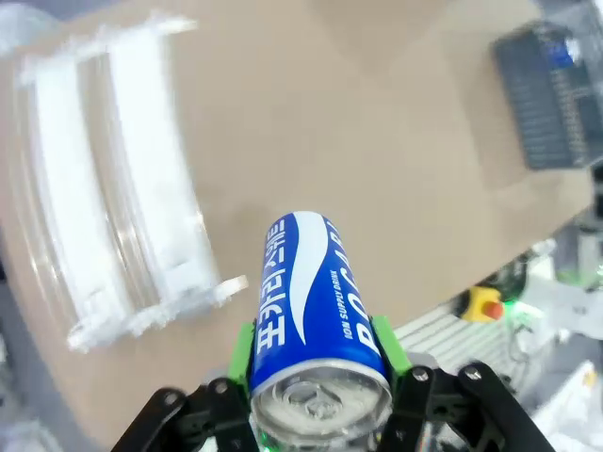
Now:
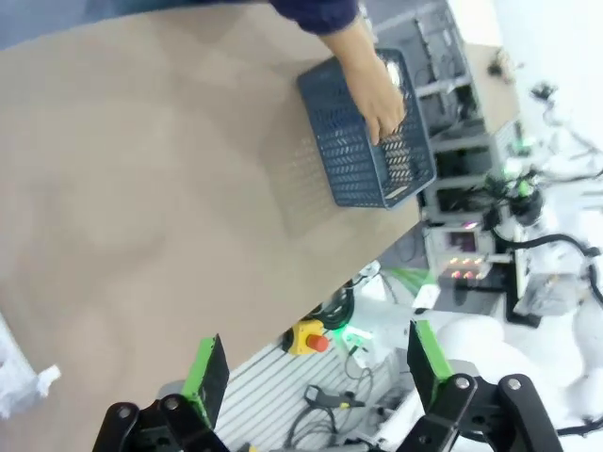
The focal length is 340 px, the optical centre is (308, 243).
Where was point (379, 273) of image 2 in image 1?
[549, 256]
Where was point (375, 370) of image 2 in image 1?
[533, 356]
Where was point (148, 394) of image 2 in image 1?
hidden
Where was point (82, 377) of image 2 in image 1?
hidden
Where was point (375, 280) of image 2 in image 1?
[545, 262]
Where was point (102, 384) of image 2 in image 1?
hidden
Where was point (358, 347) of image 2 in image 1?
[524, 326]
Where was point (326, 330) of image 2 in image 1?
[500, 300]
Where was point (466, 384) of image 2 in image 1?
on the gripper
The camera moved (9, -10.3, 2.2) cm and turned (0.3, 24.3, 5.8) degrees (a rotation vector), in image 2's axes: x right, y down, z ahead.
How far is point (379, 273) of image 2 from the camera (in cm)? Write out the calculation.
Same point in image 1: (549, 256)
Lens distortion: too large to triangulate
Estimated depth ≈ 100.3 cm
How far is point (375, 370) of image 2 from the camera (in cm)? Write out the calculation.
Same point in image 1: (533, 356)
Lens distortion: too large to triangulate
Estimated depth ≈ 102.8 cm
